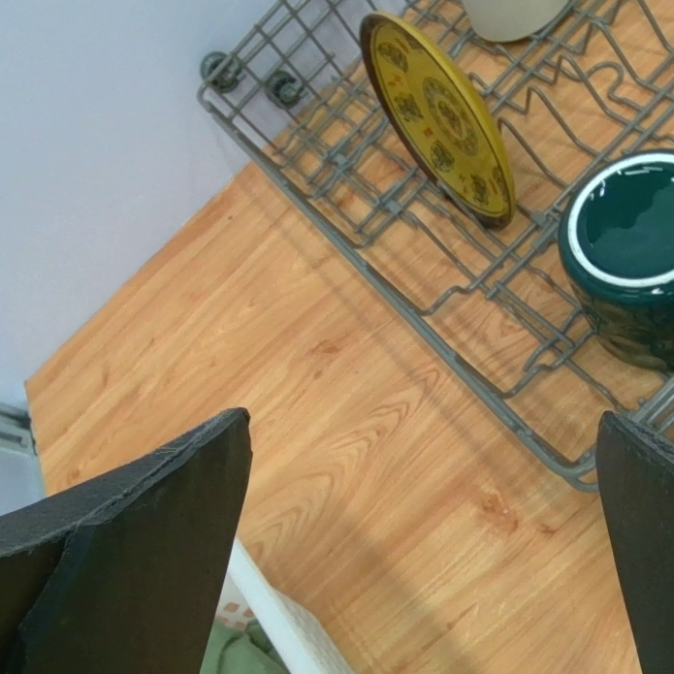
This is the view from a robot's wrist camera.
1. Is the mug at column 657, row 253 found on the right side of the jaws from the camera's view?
Yes
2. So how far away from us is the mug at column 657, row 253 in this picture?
10.9 inches
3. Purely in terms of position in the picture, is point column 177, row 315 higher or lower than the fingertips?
Higher
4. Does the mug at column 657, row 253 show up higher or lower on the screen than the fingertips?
Higher
